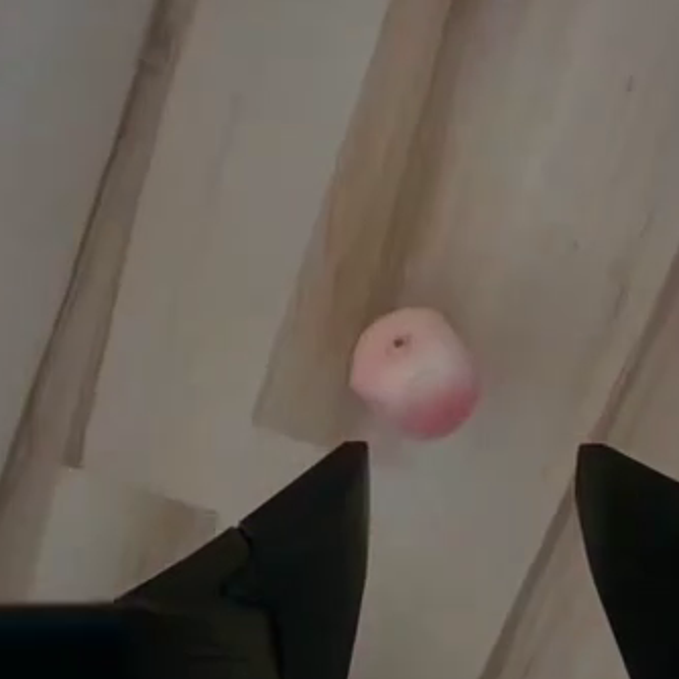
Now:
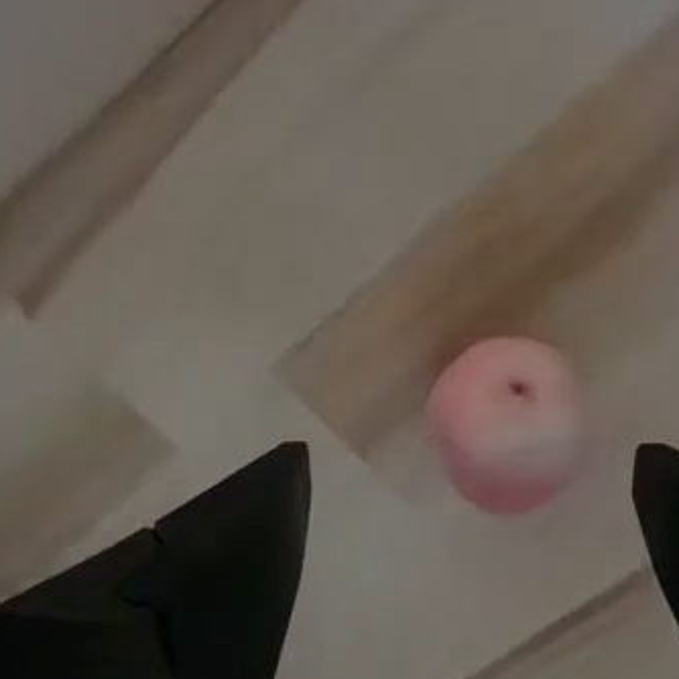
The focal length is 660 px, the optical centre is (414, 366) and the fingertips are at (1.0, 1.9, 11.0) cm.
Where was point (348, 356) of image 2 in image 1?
[297, 385]
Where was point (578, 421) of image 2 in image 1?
[459, 346]
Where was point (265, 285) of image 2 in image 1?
[218, 365]
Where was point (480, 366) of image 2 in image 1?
[375, 342]
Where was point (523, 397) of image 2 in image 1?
[405, 345]
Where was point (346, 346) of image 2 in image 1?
[292, 379]
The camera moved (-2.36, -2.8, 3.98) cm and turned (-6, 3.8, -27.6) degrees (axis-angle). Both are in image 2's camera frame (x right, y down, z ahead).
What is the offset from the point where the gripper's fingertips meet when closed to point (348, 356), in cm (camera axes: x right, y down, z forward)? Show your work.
Match in image 1: (297, 385)
Lens distortion: small
Without the rotation = (297, 385) rotated by (6, -3.8, 27.6) degrees = (273, 250)
Shift in y = 250 - 356 = -106 px
Pixels from centre = 250 - 366 = -116 px
Depth = (focal length * move down - pixels from centre * move ahead) / shift = (660 * (-2.8) - (-116) * 3.98) / (-106) = (-1848 - (-461.68)) / (-106) = -1386.32 / (-106) = 13.1 cm
Right of the camera = (x - centre x) * depth / focal length = (348 - 414) * 13.1 / 660 = -1.3 cm
Down from the camera = (y - centre y) * depth / focal length = (356 - 366) * 13.1 / 660 = -0.2 cm
From the fingertips = (right, down, depth) - fingertips = (-1.3, -0.2, 13.1) - (1.0, 1.9, 11.0) = (-2.3, -2.1, 2.1) cm
Would the fingertips close on that exact spot? no
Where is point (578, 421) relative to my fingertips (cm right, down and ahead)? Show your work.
Match in image 1: (459, 346)
Lens distortion: small
Without the rotation = (459, 346) rotated by (6, -3.8, 27.6) degrees = (438, 292)
Shift in x = 438 - 578 = -140 px
Pixels from centre = 438 - 414 = 24 px
Depth = (focal length * move right - pixels from centre * move ahead) / shift = (660 * (-2.36) - 24 * 3.98) / (-140) = (-1557.6 - 95.52) / (-140) = -1653.12 / (-140) = 11.8 cm
Right of the camera = (x - centre x) * depth / focal length = (578 - 414) * 11.8 / 660 = 2.9 cm
Down from the camera = (y - centre y) * depth / focal length = (421 - 366) * 11.8 / 660 = 1.0 cm
From the fingertips = (right, down, depth) - fingertips = (2.9, 1.0, 11.8) - (1.0, 1.9, 11.0) = (1.9, -0.9, 0.8) cm
Would the fingertips close on that exact spot? maybe
